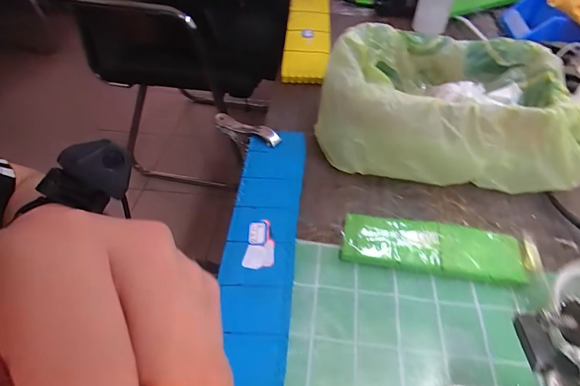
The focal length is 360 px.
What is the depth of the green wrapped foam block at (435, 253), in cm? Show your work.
Edge pixels: (342, 234), (525, 263)
Physical size ≈ 19.1 cm
Size in the image = sqrt((525 - 342)^2 + (263 - 234)^2) = 185 px
Distance from the camera = focal length * physical size / size in the image = 360 * 19.1 / 185 = 37.2 cm
